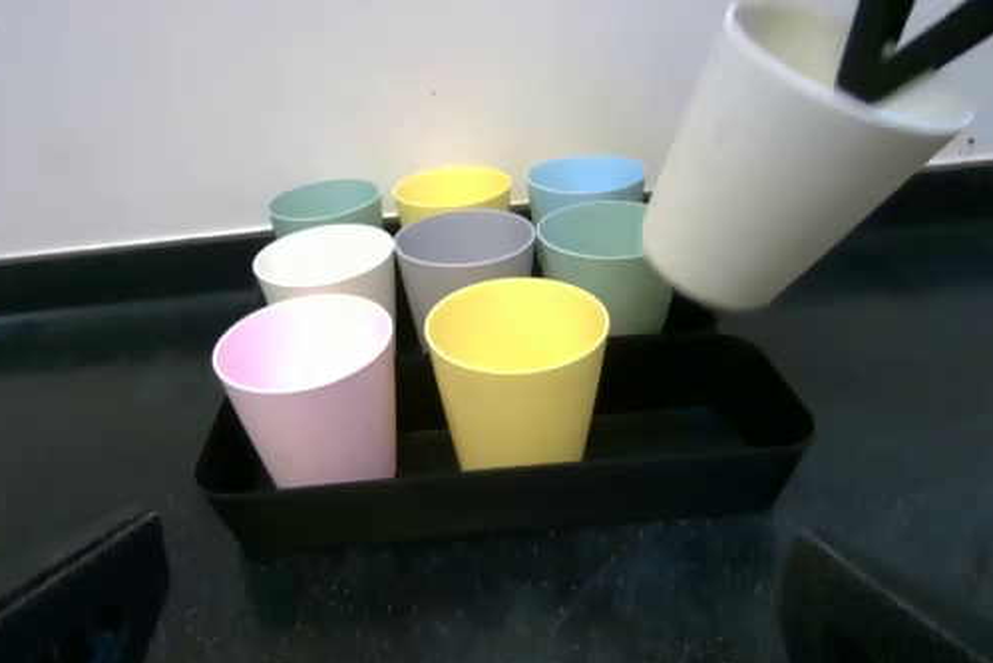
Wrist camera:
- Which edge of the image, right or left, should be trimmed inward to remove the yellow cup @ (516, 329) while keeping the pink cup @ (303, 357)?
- Right
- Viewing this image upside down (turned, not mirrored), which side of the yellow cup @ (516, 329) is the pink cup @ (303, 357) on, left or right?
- Right
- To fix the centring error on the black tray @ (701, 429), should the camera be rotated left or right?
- Right
